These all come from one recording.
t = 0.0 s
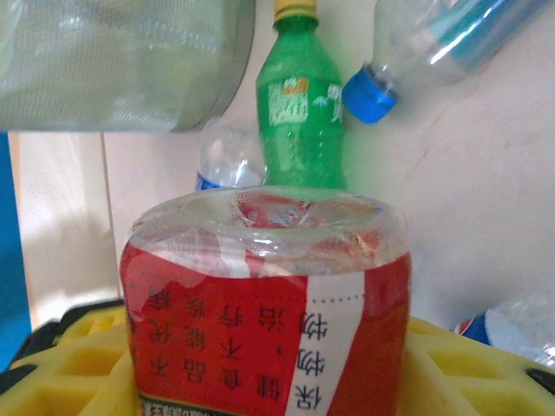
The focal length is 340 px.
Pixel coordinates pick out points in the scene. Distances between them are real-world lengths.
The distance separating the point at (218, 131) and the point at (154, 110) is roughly 0.061 metres.
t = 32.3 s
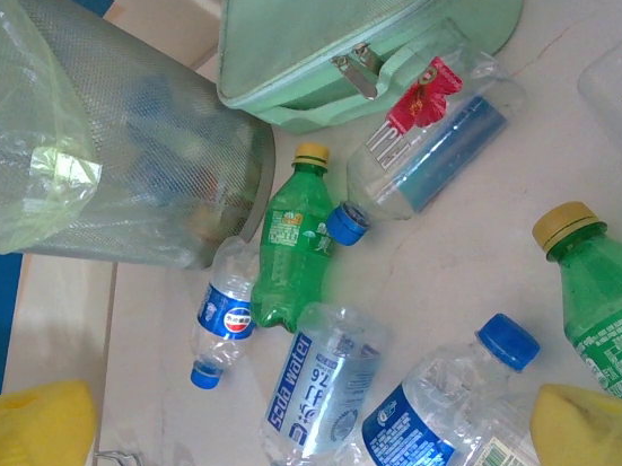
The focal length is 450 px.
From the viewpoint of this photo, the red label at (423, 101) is 0.291 metres away.
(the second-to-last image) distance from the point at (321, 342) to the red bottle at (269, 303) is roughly 0.010 metres
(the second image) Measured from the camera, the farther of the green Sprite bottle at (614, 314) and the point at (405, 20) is the point at (405, 20).
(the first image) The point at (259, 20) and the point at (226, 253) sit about 0.306 metres from each other.
